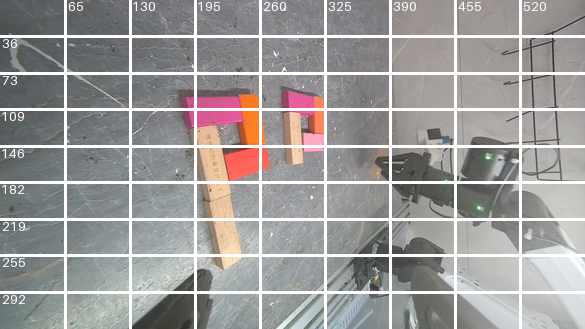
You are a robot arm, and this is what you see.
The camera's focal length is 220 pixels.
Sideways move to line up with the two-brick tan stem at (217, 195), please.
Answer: The horizontal offset in the image from the tool tip to the two-brick tan stem at (217, 195) is 0.102 m to the left.
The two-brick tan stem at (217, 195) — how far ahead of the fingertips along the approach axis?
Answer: In the gripper's forward direction, the gap from the tips to the two-brick tan stem at (217, 195) measures 0.131 m.
